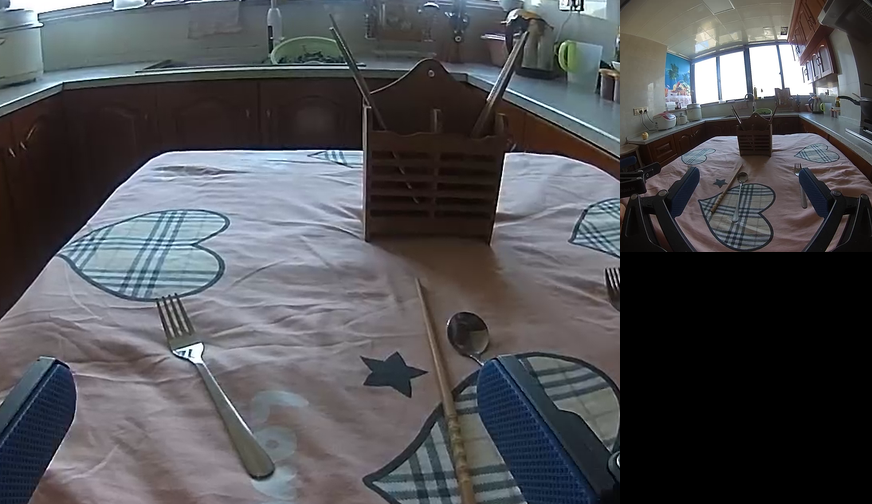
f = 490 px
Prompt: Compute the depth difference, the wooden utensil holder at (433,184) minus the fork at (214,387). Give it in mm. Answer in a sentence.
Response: Depth difference is 177 millimeters.

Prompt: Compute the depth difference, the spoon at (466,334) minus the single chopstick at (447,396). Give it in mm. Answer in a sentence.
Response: Depth difference is 47 millimeters.

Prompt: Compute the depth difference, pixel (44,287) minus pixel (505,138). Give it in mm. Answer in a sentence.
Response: Depth difference is -62 millimeters.

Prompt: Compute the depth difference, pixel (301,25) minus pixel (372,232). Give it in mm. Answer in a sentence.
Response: Depth difference is 1426 millimeters.

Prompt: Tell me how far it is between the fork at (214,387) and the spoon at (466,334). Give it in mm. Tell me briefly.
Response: 187 millimeters or so.

